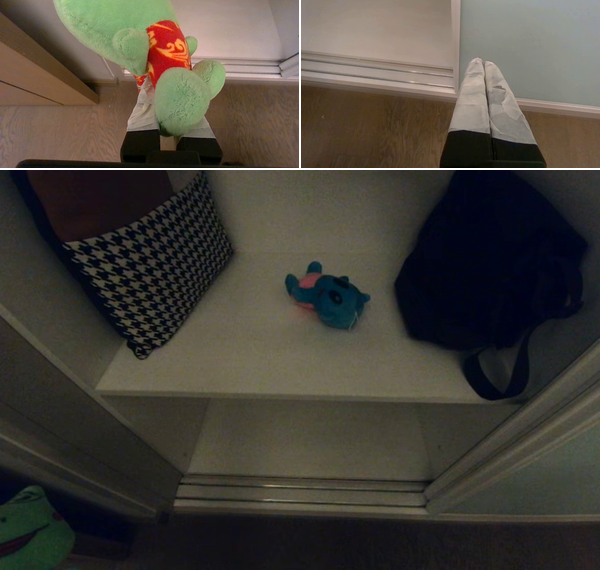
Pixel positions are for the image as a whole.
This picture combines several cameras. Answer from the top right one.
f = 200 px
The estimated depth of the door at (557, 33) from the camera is 35 centimetres.
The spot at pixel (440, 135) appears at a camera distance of 67 centimetres.
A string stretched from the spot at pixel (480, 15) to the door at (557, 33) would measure 15 centimetres.
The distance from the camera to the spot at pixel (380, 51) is 72 centimetres.
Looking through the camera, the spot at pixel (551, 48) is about 39 centimetres away.
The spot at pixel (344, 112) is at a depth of 71 centimetres.
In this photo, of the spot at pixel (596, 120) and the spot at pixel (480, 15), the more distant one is the spot at pixel (596, 120).
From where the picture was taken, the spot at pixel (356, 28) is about 76 centimetres away.
